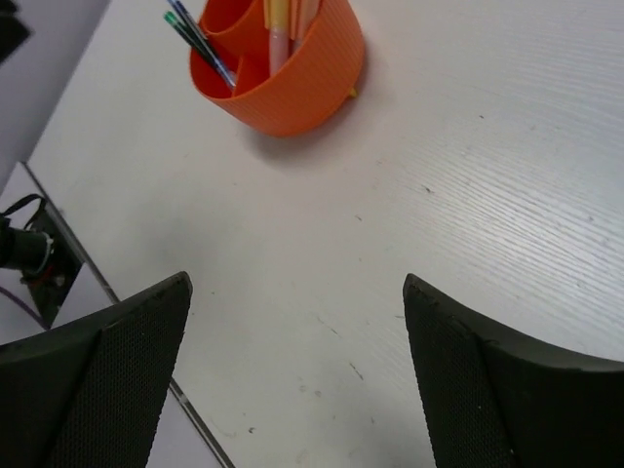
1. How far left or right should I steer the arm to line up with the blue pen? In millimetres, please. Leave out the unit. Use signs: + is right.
-72
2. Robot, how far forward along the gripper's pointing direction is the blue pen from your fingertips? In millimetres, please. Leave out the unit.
252
